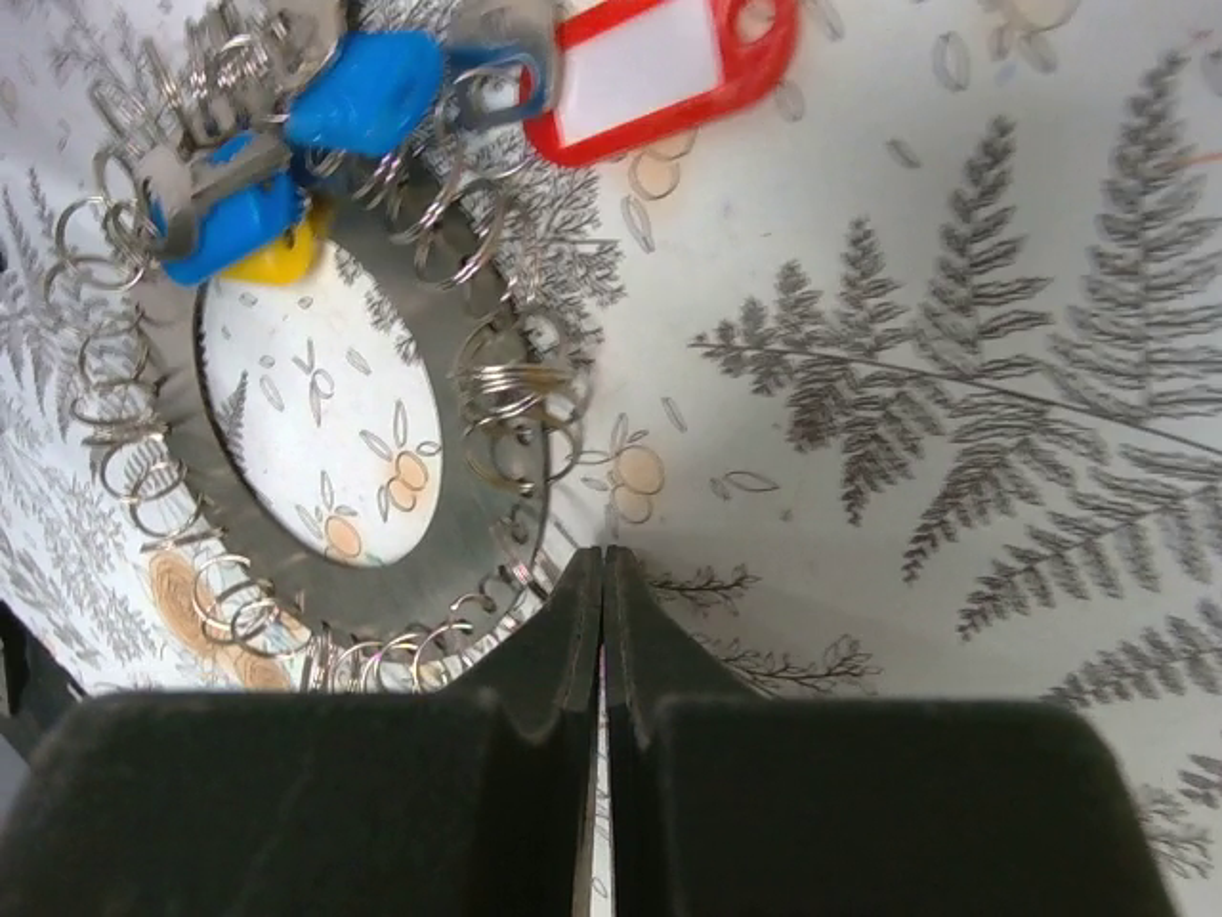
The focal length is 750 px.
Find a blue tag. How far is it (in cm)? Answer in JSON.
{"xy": [379, 86], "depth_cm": 12.5}
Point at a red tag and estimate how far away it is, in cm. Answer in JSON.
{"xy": [655, 67], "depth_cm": 11.6}
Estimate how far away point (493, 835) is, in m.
0.04
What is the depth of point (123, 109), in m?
0.18
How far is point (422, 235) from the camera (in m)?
0.15
